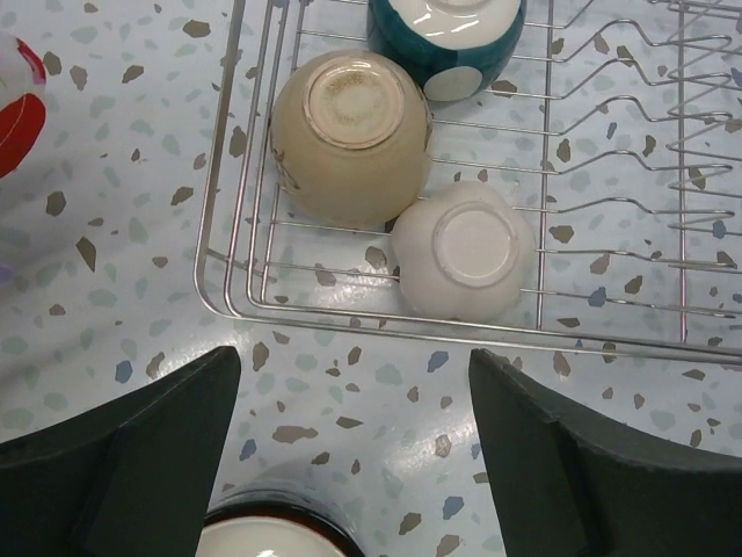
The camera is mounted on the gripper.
200 millimeters of clearance, enough for the white bowl located at (465, 248)? Answer: yes
Estimate, in the real 3D scene, the distance from the white bowl located at (465, 248) to the tan bowl located at (351, 127). Answer in millimeters. Reply in plain English. Answer: A string stretched from the white bowl located at (465, 248) to the tan bowl located at (351, 127) would measure 99 millimeters.
How wide is the tan bowl located at (351, 127) from the gripper's point of view? Answer in millimeters. Reply in plain English. Answer: From the image, the width of the tan bowl located at (351, 127) is estimated at 100 millimeters.
